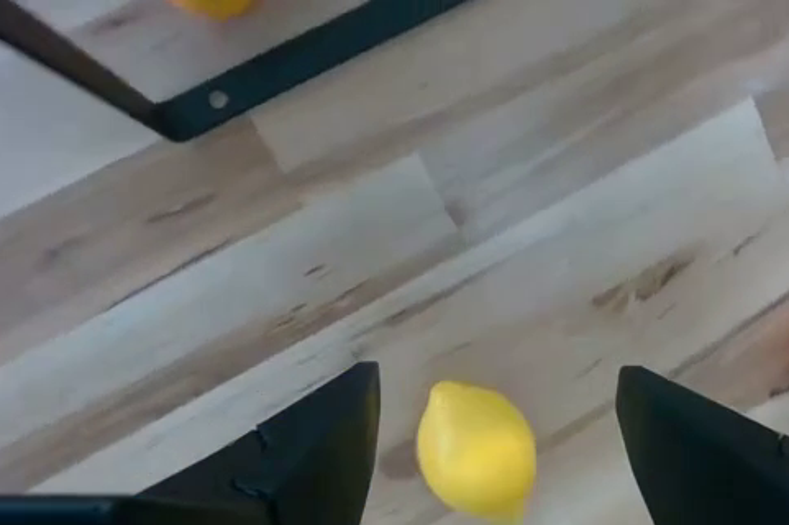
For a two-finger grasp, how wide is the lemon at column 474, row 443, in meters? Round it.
0.05

